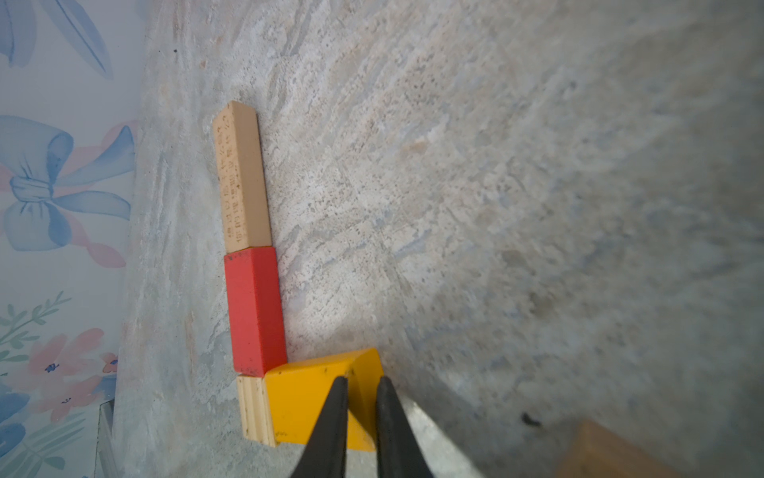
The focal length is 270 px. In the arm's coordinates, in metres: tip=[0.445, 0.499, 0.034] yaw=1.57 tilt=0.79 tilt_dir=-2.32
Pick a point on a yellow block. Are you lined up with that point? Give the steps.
Yellow block: at (298, 382)
Where the gripper would land if lowered vertically: (366, 391)
Offset right in the image ≈ -0.033 m
Offset up in the image ≈ -0.005 m (measured in the arm's xy plane; from this camera angle, the point appears above the landing spot)
Image right, in the arm's axes = (cos(yaw), sin(yaw)) = (cos(1.57), sin(1.57)) = (0.001, 1.000)
Image up, in the arm's axes = (-sin(yaw), cos(yaw)) = (-1.000, 0.001)
Move = offset right × image right + offset up × image up = -0.033 × (0.001, 1.000) + (-0.005) × (-1.000, 0.001) = (0.005, -0.033) m
New position = tip + move = (0.445, 0.499) + (0.005, -0.033) = (0.450, 0.466) m
Distance to move = √(0.005² + (-0.033)²) = 0.033 m
Lined up (within 0.02 m)? 0.033 ≥ 0.02, so no
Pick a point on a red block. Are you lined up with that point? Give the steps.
Red block: at (256, 316)
Where the gripper would land if lowered vertically: (366, 391)
Offset right in the image ≈ -0.065 m
Offset up in the image ≈ 0.017 m
Image right, in the arm's axes = (cos(yaw), sin(yaw)) = (cos(1.57), sin(1.57)) = (0.001, 1.000)
Image up, in the arm's axes = (-sin(yaw), cos(yaw)) = (-1.000, 0.001)
Move = offset right × image right + offset up × image up = -0.065 × (0.001, 1.000) + 0.017 × (-1.000, 0.001) = (-0.017, -0.065) m
New position = tip + move = (0.445, 0.499) + (-0.017, -0.065) = (0.428, 0.434) m
Distance to move = √((-0.017)² + (-0.065)²) = 0.067 m
Lined up (within 0.02 m)? 0.067 ≥ 0.02, so no
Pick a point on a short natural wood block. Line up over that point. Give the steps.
Short natural wood block: at (234, 125)
Where the gripper would land if lowered vertically: (366, 391)
Offset right in the image ≈ -0.082 m
Offset up in the image ≈ 0.109 m
Image right, in the arm's axes = (cos(yaw), sin(yaw)) = (cos(1.57), sin(1.57)) = (0.001, 1.000)
Image up, in the arm's axes = (-sin(yaw), cos(yaw)) = (-1.000, 0.001)
Move = offset right × image right + offset up × image up = -0.082 × (0.001, 1.000) + 0.109 × (-1.000, 0.001) = (-0.109, -0.082) m
New position = tip + move = (0.445, 0.499) + (-0.109, -0.082) = (0.336, 0.417) m
Distance to move = √((-0.109)² + (-0.082)²) = 0.136 m
Lined up before moving (within 0.02 m)? 0.136 ≥ 0.02, so no
